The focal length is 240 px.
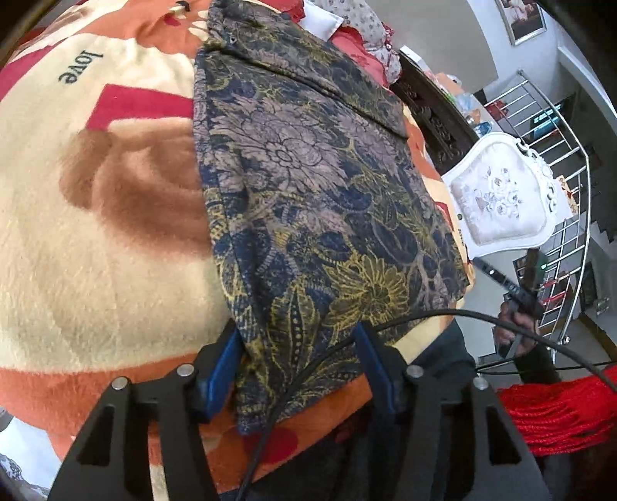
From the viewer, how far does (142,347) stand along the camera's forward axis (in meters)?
0.079

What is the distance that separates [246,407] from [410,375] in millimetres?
72

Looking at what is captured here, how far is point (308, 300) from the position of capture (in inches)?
5.51

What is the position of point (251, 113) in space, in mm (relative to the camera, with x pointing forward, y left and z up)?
(175, 42, 132)

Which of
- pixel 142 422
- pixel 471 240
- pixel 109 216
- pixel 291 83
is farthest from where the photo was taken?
pixel 471 240

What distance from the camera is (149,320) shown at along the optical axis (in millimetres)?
83

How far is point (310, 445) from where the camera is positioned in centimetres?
11.3

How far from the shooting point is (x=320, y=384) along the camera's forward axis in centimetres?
13.2

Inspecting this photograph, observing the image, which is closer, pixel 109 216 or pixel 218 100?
pixel 109 216

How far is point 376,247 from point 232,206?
132 millimetres

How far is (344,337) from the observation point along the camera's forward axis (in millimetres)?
152

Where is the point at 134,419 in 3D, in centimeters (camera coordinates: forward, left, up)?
(5.0, 5.3, -5.1)

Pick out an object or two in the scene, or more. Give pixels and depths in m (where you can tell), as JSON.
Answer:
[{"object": "dark blue garment", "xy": [308, 174], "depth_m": 0.190}, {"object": "white ornate chair", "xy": [501, 200]}, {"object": "metal railing", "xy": [559, 154]}, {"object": "black cable", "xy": [424, 313]}, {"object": "fleece blanket", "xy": [97, 230], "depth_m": 0.074}]

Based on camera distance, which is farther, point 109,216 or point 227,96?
point 227,96

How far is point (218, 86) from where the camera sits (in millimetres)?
157

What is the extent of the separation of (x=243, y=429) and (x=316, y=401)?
56mm

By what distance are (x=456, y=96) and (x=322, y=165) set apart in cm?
180.6

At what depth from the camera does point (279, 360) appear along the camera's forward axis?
11.9cm
